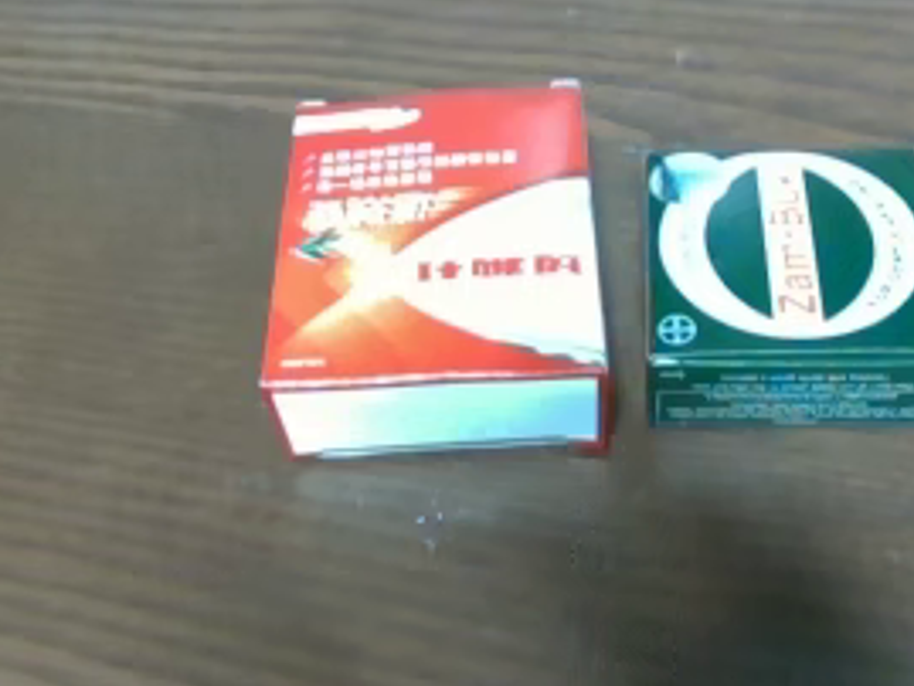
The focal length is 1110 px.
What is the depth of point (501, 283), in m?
0.234
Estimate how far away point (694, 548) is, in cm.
22.6
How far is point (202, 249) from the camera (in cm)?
29.1
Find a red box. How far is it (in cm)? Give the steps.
Pixel: (440, 351)
Endpoints: (277, 273), (596, 266)
Size in pixels = √((596 − 277)² + (273 − 266)²) = 319 px
Real size ≈ 6.9 cm
Distance = focal length × real size / size in pixels = 1110 × 6.9 / 319 = 24.0 cm
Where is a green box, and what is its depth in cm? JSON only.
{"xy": [803, 307], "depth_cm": 22.7}
